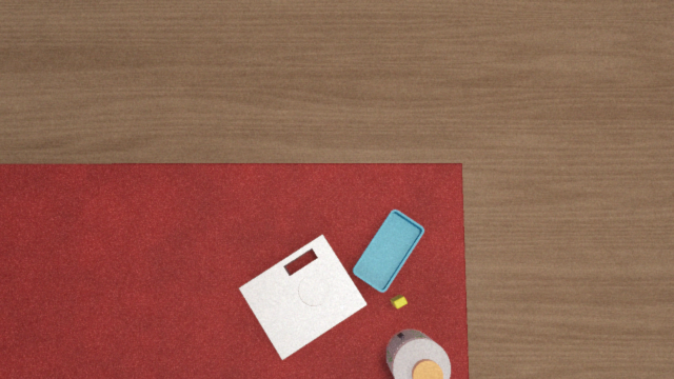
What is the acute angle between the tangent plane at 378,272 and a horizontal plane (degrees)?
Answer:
0 deg
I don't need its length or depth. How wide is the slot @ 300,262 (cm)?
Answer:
1.5 centimetres
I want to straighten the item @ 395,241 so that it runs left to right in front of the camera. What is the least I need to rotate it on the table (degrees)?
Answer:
56 deg
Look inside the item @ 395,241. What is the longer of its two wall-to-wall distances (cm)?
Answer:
9.1 centimetres
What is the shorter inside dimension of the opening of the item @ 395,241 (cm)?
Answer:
4.3 centimetres
